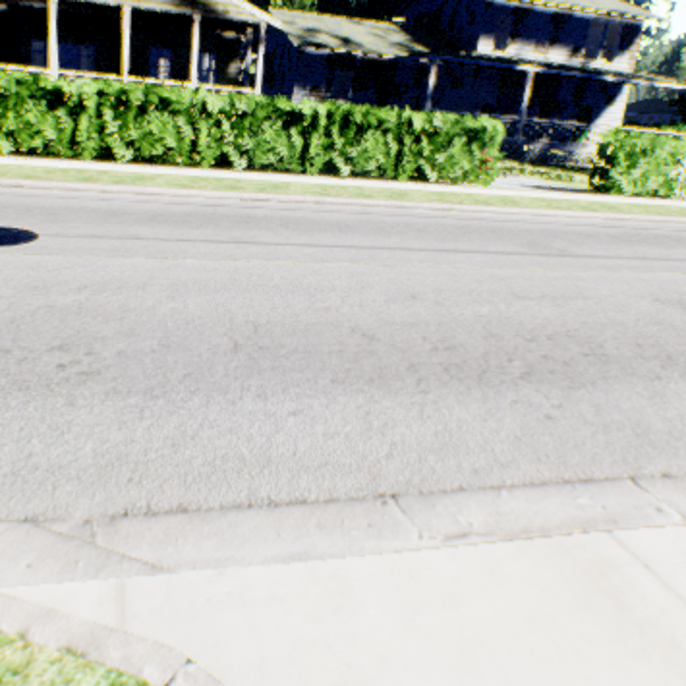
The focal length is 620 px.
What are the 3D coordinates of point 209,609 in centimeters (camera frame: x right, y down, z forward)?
(-48, 93, 228)

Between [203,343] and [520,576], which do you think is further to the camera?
[203,343]

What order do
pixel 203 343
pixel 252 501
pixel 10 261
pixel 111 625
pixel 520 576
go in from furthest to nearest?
pixel 10 261
pixel 203 343
pixel 252 501
pixel 520 576
pixel 111 625

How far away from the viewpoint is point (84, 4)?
67.2ft

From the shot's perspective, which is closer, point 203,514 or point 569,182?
point 203,514

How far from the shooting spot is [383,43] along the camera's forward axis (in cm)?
3164

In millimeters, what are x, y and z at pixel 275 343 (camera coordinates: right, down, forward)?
(-526, -20, 4669)

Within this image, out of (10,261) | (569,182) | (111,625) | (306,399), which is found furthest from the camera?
(569,182)

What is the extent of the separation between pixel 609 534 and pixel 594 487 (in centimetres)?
38

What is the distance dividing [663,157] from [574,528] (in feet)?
59.5

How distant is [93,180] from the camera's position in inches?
407

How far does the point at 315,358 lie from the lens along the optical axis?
14.7 ft

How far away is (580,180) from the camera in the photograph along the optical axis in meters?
22.5

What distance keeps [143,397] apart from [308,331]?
1692 mm

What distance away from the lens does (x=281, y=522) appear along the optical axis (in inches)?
109

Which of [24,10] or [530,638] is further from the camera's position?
[24,10]

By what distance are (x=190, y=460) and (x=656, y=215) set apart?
46.0ft

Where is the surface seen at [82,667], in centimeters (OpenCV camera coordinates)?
(-78, 95, 189)

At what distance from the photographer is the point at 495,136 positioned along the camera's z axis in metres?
15.9

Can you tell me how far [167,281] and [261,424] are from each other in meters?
2.75

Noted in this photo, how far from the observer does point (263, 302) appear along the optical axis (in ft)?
18.1

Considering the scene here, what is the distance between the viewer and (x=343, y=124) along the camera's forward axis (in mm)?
15372

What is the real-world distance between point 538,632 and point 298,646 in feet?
2.83
